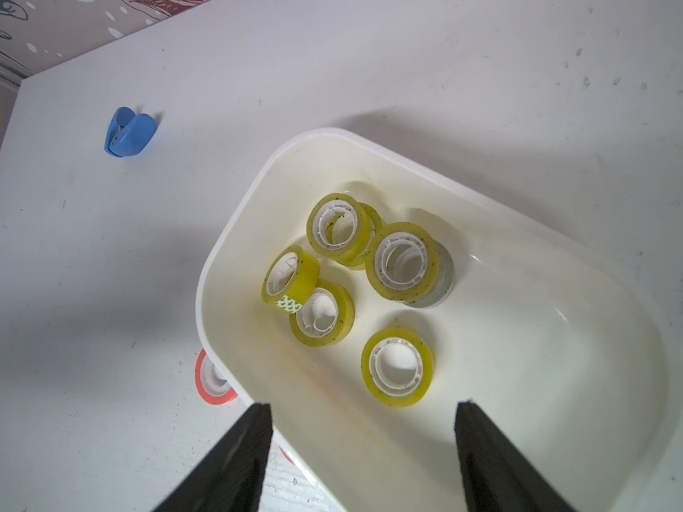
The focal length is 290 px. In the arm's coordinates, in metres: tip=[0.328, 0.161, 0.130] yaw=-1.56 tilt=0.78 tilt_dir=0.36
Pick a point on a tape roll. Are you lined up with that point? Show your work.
Tape roll: at (398, 358)
Spot straight below the gripper: (412, 376)
Error right in the image: about -0.013 m
Error up in the image: about 0.009 m
Image right, in the arm's axes = (cos(yaw), sin(yaw)) = (cos(-1.56), sin(-1.56)) = (0.011, -1.000)
Image up, in the arm's axes = (-sin(yaw), cos(yaw)) = (1.000, 0.011)
Move = error right * image right + error up * image up = -0.013 * (0.011, -1.000) + 0.009 * (1.000, 0.011) = (0.009, 0.013) m
Goal = tip + move = (0.328, 0.161) + (0.009, 0.013) = (0.337, 0.174) m
Distance to move = sqrt(0.009^2 + 0.013^2) = 0.016 m
Lined up (within 0.02 m)? 0.016 < 0.02, so yes
